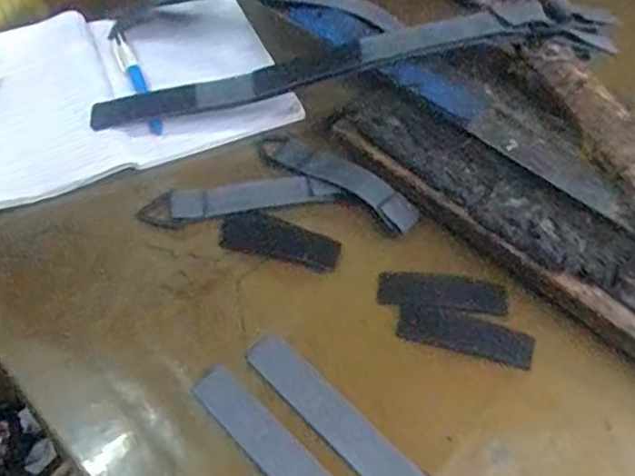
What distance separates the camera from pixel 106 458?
0.370 meters

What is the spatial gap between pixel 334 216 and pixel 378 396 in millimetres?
141

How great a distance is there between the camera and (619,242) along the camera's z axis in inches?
14.60

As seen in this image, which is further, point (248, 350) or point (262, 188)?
point (262, 188)

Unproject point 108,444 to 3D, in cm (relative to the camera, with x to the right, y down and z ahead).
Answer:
(-12.7, 12.6, 37.3)

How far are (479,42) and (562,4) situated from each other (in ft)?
0.215

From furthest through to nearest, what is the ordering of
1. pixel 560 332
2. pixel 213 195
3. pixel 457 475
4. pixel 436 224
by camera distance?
pixel 213 195 > pixel 436 224 > pixel 560 332 > pixel 457 475

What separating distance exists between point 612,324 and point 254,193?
265mm

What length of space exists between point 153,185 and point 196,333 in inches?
5.55

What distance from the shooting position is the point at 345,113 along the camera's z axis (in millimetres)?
475

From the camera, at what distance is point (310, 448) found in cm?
36.1

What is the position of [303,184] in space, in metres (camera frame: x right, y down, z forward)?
(-0.011, -0.041, 0.475)

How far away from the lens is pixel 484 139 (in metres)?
0.433

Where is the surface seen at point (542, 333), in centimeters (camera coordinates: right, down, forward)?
(14.4, 6.1, 39.0)

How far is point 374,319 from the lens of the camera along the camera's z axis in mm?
411

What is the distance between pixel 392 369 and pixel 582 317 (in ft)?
0.403

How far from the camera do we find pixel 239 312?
0.417 m

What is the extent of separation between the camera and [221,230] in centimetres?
45.9

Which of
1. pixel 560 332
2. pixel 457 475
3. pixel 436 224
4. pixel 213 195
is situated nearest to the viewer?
pixel 457 475

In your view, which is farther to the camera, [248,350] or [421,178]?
[421,178]

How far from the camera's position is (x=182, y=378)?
391 mm

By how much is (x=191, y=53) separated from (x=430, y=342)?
0.368 meters

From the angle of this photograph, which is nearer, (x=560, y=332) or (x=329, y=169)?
(x=560, y=332)
